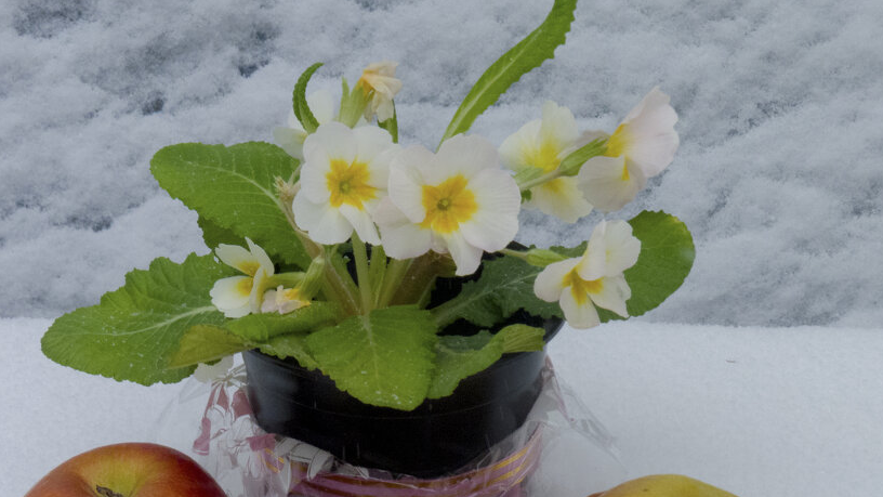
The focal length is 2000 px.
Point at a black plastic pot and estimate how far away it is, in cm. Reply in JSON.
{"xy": [391, 428], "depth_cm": 59.3}
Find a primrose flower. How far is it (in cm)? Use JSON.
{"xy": [449, 203], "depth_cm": 56.2}
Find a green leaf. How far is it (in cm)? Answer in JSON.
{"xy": [141, 322], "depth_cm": 60.9}
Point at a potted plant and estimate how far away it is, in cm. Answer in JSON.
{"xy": [394, 263], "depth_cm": 60.4}
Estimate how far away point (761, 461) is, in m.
0.707
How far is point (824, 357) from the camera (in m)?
0.793
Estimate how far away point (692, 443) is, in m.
0.716
